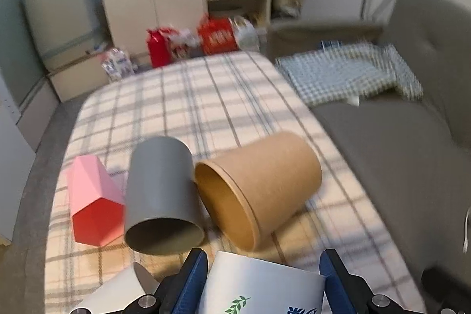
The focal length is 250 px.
Question: After rotating the image 360 degrees, does the grey cup @ (x=160, y=209) appear to the left of the brown paper cup @ (x=253, y=187)? Format: JSON
Answer: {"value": "yes"}

Question: With the photo rotated by one half turn, is the grey cup @ (x=160, y=209) to the left or right of the brown paper cup @ (x=253, y=187)? Format: JSON
Answer: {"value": "right"}

